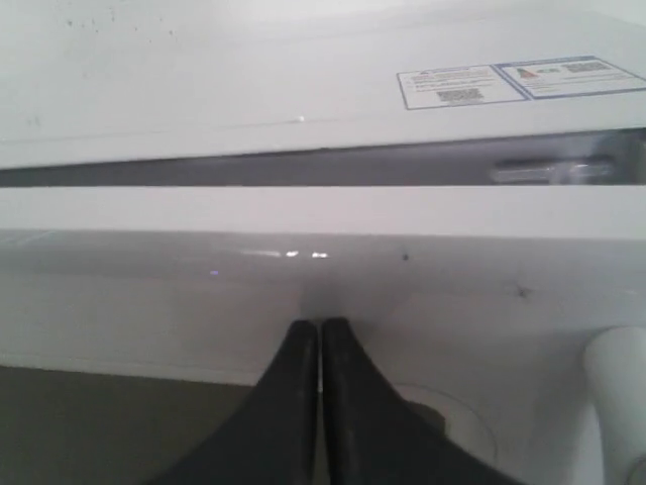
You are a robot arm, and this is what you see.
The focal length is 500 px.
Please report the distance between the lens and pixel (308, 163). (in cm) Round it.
Approx. 16 centimeters

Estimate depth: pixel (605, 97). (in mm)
Approx. 173 millimeters

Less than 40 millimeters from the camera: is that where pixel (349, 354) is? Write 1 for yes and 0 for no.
0

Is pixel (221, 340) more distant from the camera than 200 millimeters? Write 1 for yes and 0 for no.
0

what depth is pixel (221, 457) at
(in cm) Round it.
Approx. 6 centimeters

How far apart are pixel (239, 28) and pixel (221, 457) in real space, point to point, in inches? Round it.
Approx. 17 inches

